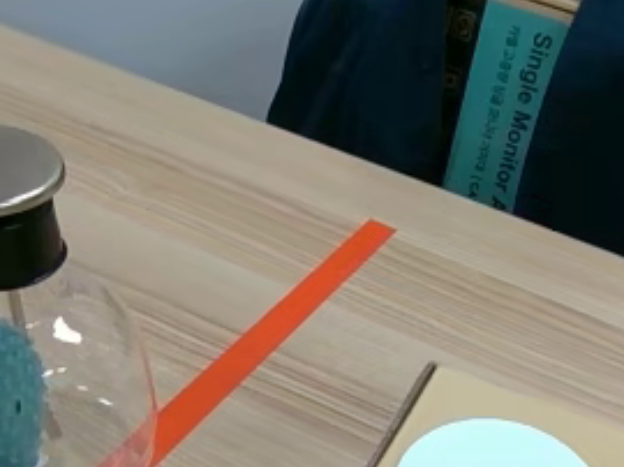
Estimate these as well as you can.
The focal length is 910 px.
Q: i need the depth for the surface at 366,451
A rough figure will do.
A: 42 centimeters
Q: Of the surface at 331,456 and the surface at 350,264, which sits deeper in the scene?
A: The surface at 350,264
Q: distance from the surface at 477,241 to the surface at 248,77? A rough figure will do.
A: 58 centimeters
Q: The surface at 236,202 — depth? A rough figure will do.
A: 59 centimeters
